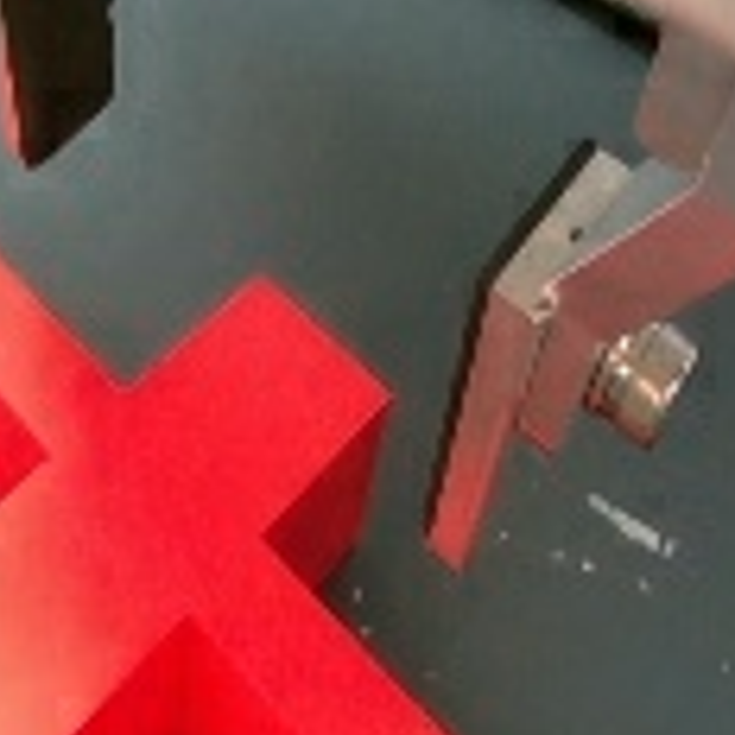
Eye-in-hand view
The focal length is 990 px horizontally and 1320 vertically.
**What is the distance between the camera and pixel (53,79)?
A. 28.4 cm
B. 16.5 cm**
B

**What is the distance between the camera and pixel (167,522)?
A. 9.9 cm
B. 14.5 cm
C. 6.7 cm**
B

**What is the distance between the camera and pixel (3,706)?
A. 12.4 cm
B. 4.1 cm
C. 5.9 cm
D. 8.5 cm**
A

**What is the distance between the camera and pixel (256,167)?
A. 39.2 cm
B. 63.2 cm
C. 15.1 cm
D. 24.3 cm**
D

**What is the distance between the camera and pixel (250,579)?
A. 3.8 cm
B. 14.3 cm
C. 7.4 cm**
B

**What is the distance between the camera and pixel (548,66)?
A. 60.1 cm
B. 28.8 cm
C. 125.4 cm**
B

